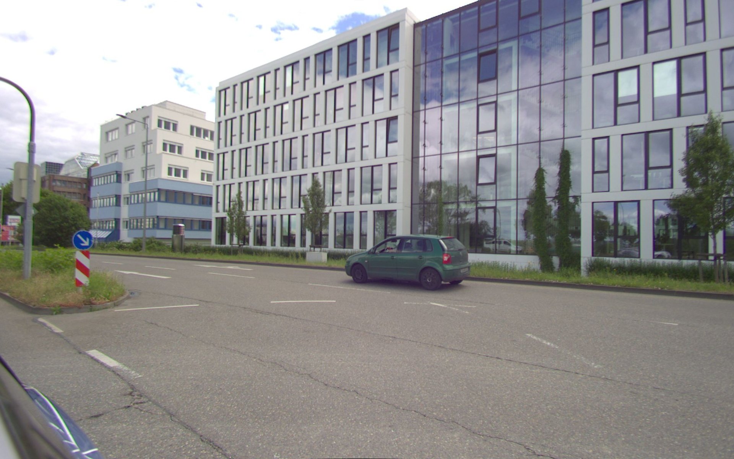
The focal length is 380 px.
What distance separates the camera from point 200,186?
57101 mm

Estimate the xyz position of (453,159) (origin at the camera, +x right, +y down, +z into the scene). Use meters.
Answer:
(6.69, -4.86, 27.70)

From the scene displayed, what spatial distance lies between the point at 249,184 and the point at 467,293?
3432 cm

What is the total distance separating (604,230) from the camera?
2094 cm

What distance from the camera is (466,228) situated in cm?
3132

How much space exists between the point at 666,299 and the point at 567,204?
52.1 ft

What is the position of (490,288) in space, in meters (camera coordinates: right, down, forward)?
(3.51, 1.58, 10.35)

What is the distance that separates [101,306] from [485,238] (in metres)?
22.6

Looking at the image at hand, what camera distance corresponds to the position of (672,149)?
63.1 ft

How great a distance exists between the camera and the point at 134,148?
59.0 metres

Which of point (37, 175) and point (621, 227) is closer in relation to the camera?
point (37, 175)

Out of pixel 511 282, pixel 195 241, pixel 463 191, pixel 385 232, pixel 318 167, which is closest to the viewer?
pixel 511 282

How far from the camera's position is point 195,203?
57682mm

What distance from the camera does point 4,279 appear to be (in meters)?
10.9

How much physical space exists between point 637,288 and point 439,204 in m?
18.9

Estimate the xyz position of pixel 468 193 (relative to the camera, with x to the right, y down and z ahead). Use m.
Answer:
(8.84, -2.80, 31.48)

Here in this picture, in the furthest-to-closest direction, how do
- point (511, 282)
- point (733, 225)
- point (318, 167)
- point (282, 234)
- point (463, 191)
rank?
point (282, 234)
point (318, 167)
point (463, 191)
point (733, 225)
point (511, 282)

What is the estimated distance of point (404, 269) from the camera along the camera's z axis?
10.5 m

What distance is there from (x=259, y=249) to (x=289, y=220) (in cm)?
494

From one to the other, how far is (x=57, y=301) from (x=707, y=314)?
39.8 feet

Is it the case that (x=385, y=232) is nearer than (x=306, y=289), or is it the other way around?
(x=306, y=289)

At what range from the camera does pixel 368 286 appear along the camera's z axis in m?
11.0

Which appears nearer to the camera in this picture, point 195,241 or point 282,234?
point 282,234
